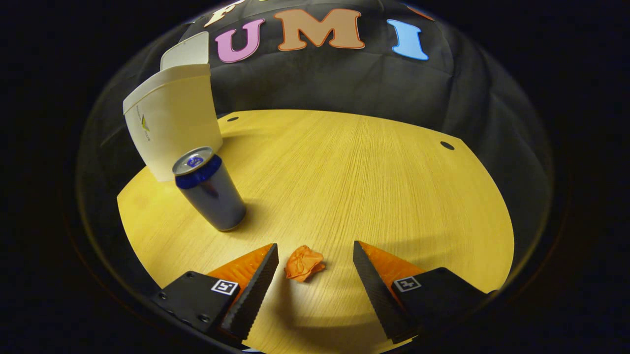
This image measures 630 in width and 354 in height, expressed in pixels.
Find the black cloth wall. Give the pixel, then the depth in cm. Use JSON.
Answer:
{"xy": [344, 83], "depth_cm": 52.2}

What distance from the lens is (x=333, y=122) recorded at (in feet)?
1.573

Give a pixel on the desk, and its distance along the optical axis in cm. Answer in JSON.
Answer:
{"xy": [373, 167], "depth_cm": 29.2}

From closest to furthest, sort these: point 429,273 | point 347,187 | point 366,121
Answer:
point 429,273 → point 347,187 → point 366,121

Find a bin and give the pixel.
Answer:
(170, 123)

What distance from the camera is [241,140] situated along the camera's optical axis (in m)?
0.407

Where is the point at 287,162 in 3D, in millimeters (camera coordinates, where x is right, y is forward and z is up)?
(-43, 309, 66)

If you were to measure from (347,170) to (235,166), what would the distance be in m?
0.224

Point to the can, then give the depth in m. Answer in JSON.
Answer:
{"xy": [210, 190], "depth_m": 0.143}

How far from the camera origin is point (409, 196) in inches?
9.17

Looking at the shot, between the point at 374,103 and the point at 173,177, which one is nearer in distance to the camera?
the point at 173,177

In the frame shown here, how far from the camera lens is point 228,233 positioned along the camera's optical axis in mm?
192

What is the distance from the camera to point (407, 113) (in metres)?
0.536

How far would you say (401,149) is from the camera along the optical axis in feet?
1.144

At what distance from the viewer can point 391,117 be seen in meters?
0.580

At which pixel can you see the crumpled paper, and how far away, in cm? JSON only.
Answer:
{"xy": [304, 264], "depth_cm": 14.9}

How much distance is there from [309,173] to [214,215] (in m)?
0.174

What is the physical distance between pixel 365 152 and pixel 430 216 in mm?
206

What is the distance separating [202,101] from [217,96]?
60.0 centimetres

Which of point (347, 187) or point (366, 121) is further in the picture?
point (366, 121)

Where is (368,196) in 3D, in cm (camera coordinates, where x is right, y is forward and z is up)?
(9.0, 23.7, -0.7)

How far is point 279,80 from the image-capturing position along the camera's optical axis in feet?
1.852
